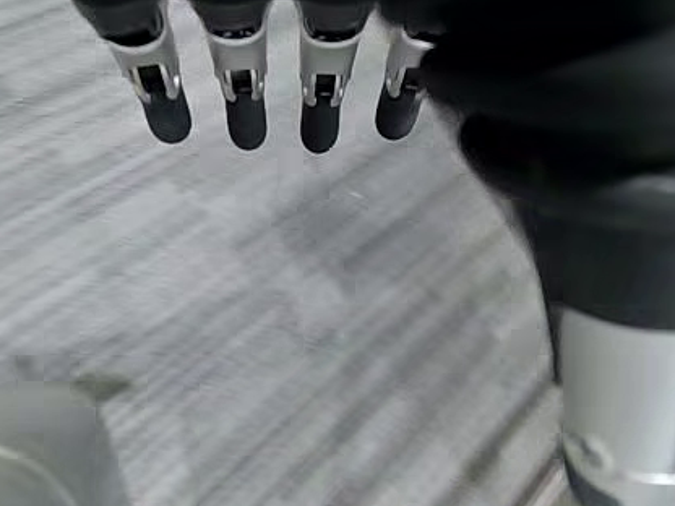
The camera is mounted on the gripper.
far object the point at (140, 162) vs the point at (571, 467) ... The point at (140, 162).
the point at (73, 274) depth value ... 59.0 centimeters.
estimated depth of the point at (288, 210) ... 74.0 centimeters.
